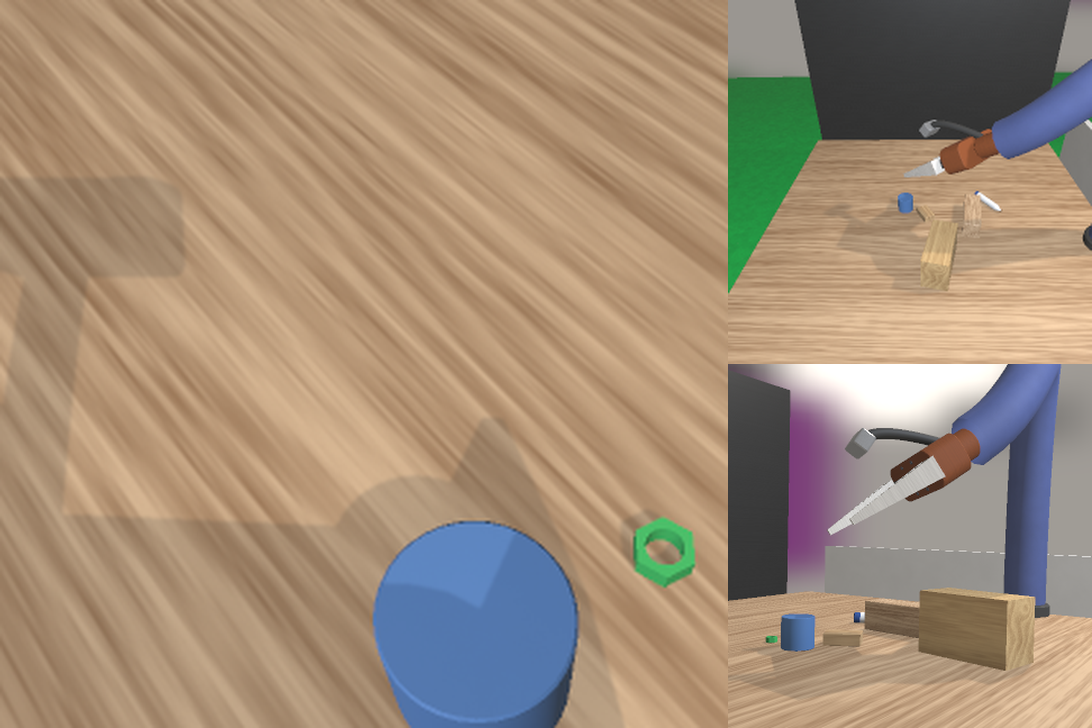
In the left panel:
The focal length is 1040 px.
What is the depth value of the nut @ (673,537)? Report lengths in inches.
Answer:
9.7 in or so.
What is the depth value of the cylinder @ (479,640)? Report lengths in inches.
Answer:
8.0 in or so.
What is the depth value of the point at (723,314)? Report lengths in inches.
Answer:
11.0 in or so.
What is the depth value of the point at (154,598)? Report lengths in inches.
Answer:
10.1 in or so.
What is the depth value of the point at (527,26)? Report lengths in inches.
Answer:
13.7 in or so.
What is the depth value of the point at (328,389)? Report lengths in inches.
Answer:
11.1 in or so.
